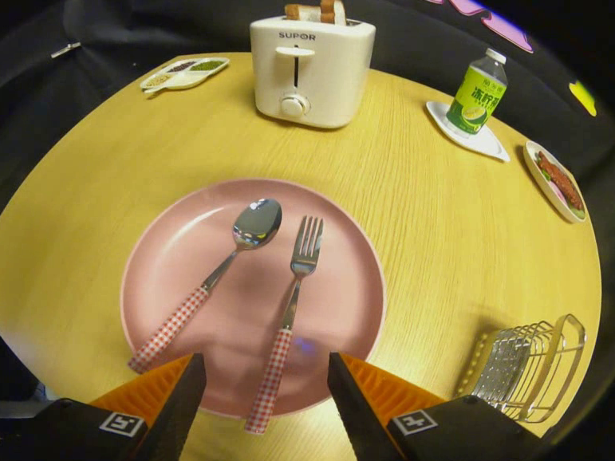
Looking at this photo, would you say the surface at [155, 135] is nearer to the camera than the surface at [329, 431]?
A) No
B) Yes

A

Camera-to-surface at [372, 108] range?
A) 18.9 cm
B) 69.0 cm
C) 36.2 cm

C

Please give distance of the surface at [206, 195] from the surface at [174, 262].
A) 4.4 cm
B) 12.2 cm
C) 2.6 cm
D) 7.3 cm

D

At what distance from the camera does the surface at [445, 377] appear?
A) 5.2 cm
B) 16.6 cm
C) 9.3 cm
D) 29.6 cm

B

Estimate how far the surface at [291, 303] lies from the surface at [155, 135] in the physical scene.
A) 55.3 cm
B) 31.2 cm

B

